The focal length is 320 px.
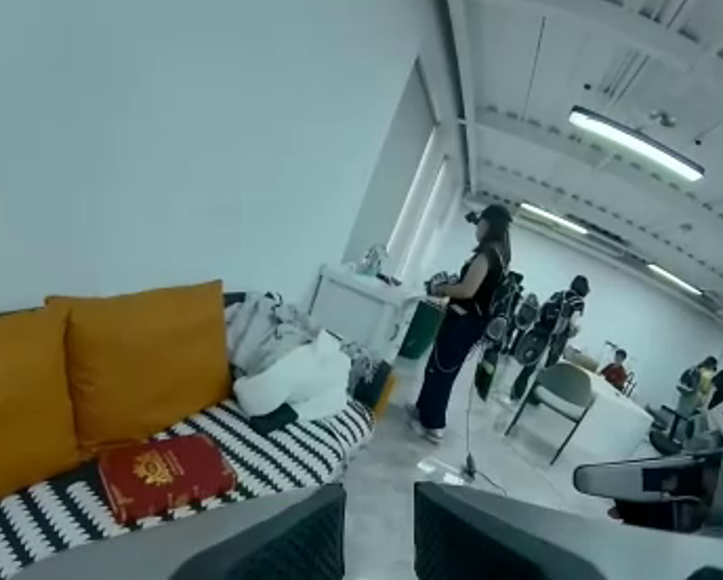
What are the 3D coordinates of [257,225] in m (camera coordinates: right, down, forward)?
(-0.402, -0.254, 1.208)

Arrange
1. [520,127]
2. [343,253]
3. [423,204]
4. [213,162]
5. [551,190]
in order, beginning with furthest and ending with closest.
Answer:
[551,190], [423,204], [520,127], [343,253], [213,162]

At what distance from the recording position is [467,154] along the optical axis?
14.589 feet

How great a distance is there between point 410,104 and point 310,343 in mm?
2334

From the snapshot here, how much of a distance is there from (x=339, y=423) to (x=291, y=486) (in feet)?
1.17

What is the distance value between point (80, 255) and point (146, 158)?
0.925 ft

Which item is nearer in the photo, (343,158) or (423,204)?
(343,158)

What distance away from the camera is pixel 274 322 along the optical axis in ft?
4.00

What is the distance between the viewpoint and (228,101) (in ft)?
2.84

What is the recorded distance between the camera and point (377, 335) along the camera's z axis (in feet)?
5.83

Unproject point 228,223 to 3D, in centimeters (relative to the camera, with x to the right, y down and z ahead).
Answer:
(-45.8, -23.5, 105.7)

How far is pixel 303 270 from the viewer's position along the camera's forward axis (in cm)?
166.4

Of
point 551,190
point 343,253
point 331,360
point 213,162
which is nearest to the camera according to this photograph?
point 213,162

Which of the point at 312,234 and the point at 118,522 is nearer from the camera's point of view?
the point at 118,522

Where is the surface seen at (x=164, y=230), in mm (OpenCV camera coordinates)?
(-554, -181, 828)

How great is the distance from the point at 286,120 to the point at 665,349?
6134 mm

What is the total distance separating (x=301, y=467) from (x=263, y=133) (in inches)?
42.80

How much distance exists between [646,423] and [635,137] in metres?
2.58

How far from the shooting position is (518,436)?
2294 mm

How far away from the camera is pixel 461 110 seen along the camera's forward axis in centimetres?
333.1

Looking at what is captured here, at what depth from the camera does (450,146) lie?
3941 mm

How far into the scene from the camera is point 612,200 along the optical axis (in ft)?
12.36

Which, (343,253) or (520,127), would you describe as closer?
(343,253)
